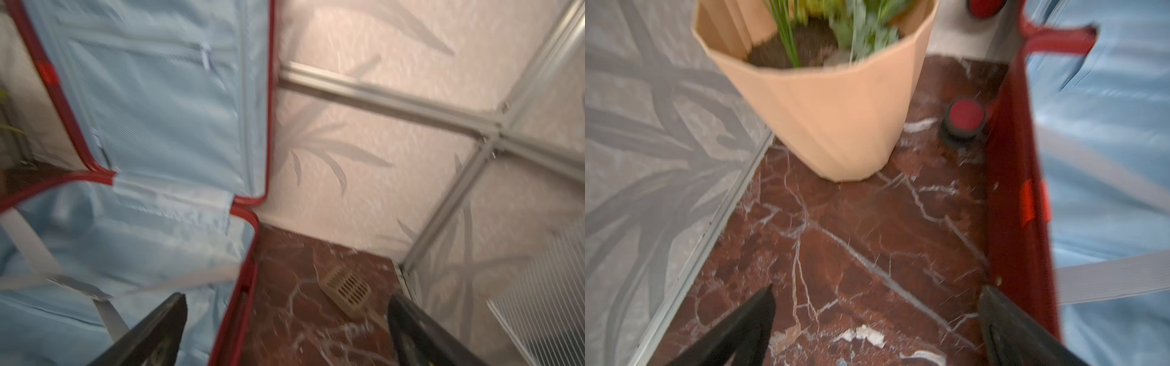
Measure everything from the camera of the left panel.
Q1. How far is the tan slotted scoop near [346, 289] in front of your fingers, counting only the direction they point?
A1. about 9.6 in

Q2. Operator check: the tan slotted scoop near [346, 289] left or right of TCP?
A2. right

